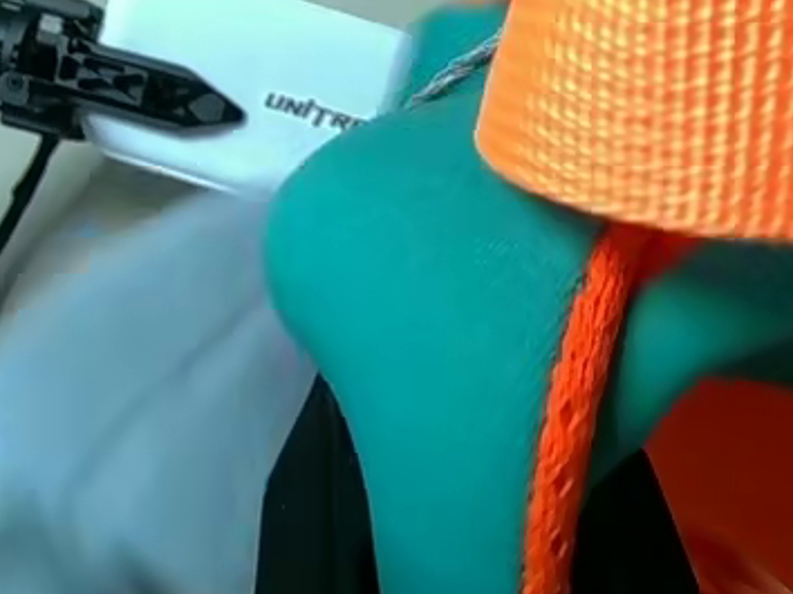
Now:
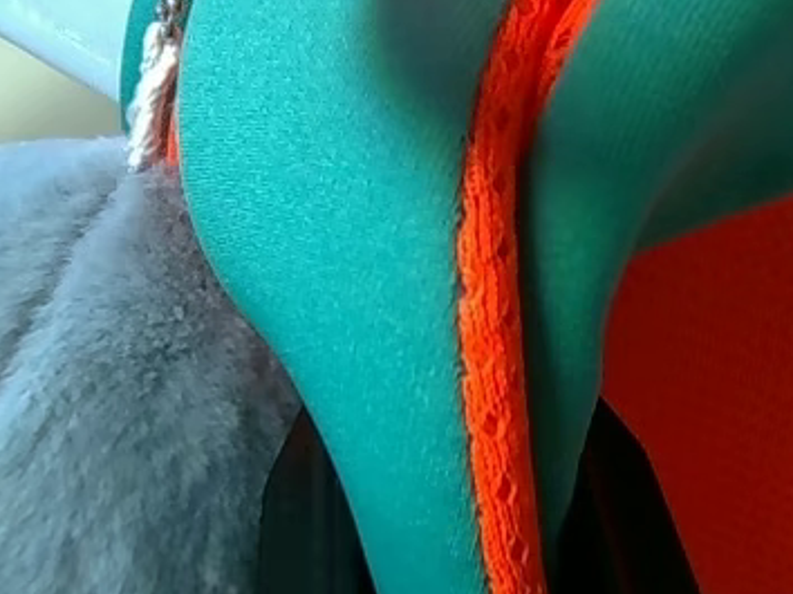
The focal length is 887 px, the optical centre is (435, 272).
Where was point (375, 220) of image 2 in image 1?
moved
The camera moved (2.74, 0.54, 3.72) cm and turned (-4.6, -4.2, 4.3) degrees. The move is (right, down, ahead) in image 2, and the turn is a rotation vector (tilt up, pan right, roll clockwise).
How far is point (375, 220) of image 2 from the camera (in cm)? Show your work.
Same point in image 1: it moved, so can't triangulate
Depth by eye: about 7.1 cm
